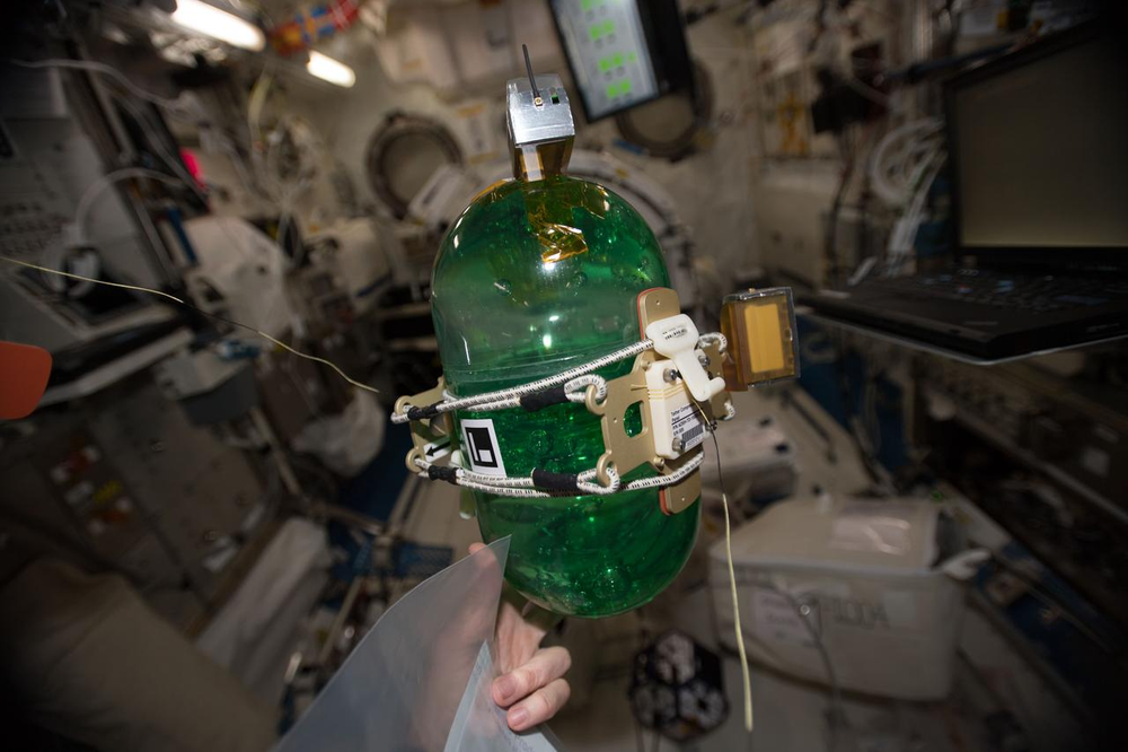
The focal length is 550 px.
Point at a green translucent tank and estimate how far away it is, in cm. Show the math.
Location: (539, 328)
Endpoints: (522, 182), (597, 615)
Apparent span = √((597 - 522)² + (615 - 182)²) = 439 px
Physical span ≈ 33.2 cm
Depth = focal length × physical span / apparent span = 550 × 33.2 / 439 = 41.6 cm
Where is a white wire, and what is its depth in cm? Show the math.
Location: (99, 70)
Endpoints: (9, 60), (175, 99)
Apparent span = √((175 - 9)² + (99 - 60)²) = 171 px
Physical span ≈ 33.1 cm
Depth = focal length × physical span / apparent span = 550 × 33.1 / 171 = 106.5 cm
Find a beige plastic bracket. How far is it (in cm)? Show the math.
Location: (639, 392)
Endpoints: (657, 288), (663, 509)
Apparent span = √((663 - 657)² + (509 - 288)²) = 221 px
Physical span ≈ 15.1 cm
Depth = focal length × physical span / apparent span = 550 × 15.1 / 221 = 37.6 cm
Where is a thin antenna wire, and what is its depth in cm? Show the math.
Location: (732, 574)
Endpoints: (698, 402), (750, 732)
Apparent span = √((750 - 698)² + (732 - 402)²) = 334 px
Physical span ≈ 22.1 cm
Depth = focal length × physical span / apparent span = 550 × 22.1 / 334 = 36.4 cm
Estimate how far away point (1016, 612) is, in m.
1.019
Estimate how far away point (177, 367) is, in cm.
112.1
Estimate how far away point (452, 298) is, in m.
0.425
